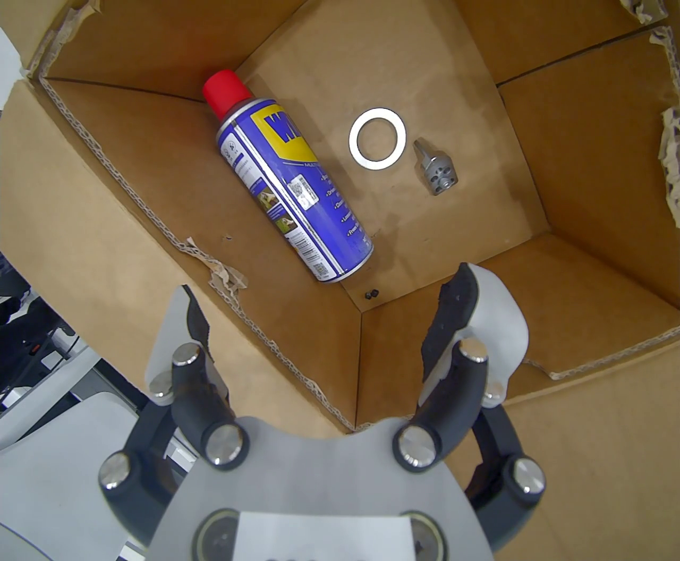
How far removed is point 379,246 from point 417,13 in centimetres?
20.2

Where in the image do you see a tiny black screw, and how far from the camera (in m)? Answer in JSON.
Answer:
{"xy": [372, 293], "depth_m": 0.305}

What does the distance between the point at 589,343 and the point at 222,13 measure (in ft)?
1.05

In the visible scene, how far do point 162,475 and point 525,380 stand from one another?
0.19 meters

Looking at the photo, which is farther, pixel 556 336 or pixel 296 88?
pixel 296 88

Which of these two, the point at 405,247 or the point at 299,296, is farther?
the point at 405,247

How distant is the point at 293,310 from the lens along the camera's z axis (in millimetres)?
207

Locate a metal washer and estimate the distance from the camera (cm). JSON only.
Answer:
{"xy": [377, 138], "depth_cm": 23.2}

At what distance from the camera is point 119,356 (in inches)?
7.21

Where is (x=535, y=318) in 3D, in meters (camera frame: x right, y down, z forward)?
(0.155, 0.038, 0.180)

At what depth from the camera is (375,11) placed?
7.50 inches

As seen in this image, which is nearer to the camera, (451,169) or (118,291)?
(118,291)

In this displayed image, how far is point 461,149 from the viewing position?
224mm

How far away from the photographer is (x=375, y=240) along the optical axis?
0.28 m

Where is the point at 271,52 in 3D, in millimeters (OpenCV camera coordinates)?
(-50, -192, 216)

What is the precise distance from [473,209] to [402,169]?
8.2cm

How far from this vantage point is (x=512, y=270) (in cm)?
23.2

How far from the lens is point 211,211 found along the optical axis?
7.11 inches

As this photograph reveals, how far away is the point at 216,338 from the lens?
162mm
